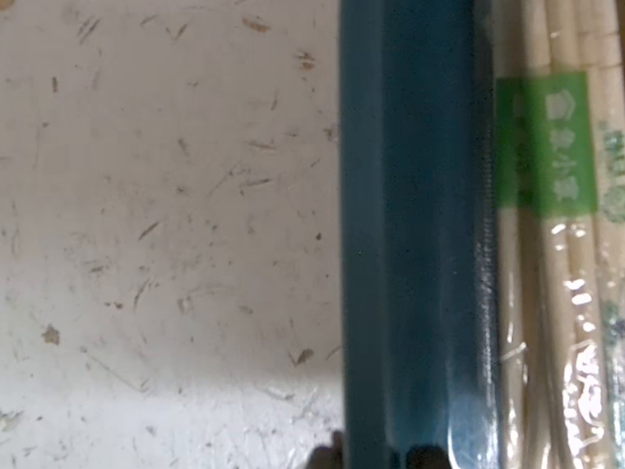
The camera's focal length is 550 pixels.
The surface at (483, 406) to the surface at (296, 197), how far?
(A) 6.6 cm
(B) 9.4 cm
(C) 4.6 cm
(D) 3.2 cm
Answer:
A
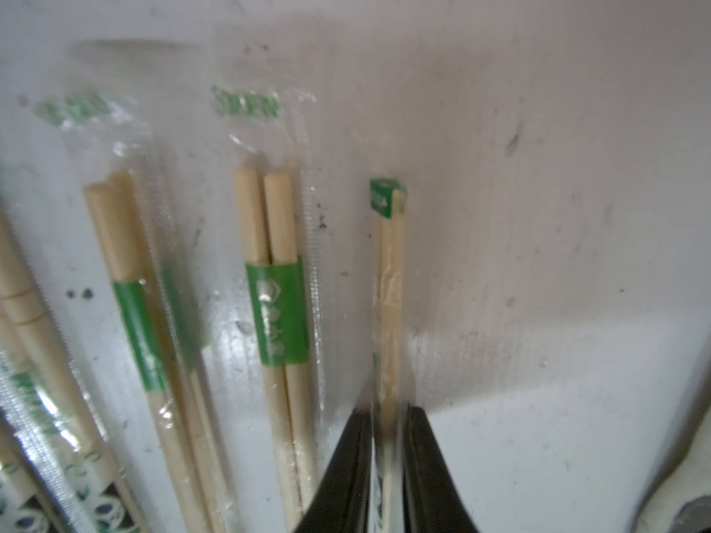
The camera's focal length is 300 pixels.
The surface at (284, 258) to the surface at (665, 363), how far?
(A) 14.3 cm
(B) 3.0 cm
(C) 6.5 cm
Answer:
A
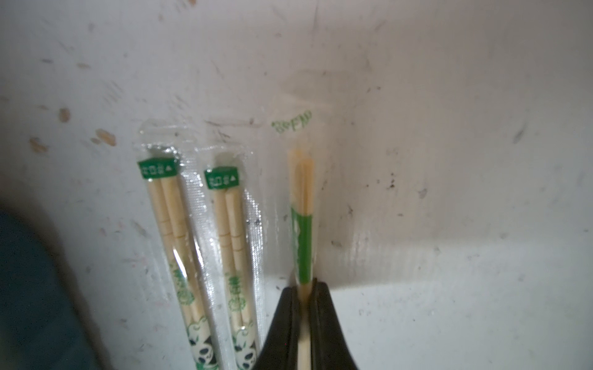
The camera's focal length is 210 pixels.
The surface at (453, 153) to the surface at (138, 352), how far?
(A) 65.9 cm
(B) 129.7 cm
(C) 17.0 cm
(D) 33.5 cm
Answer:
C
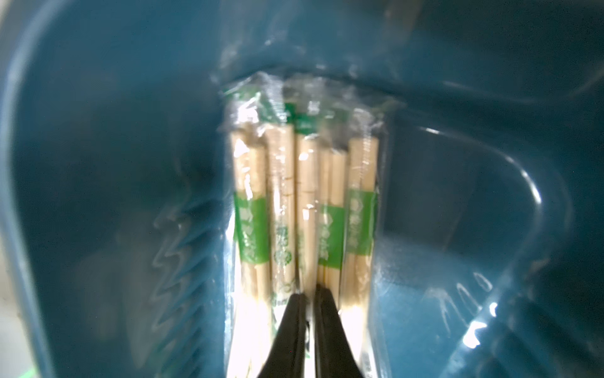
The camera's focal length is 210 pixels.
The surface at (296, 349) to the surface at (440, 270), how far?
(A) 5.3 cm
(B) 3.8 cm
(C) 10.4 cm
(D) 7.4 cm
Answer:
D
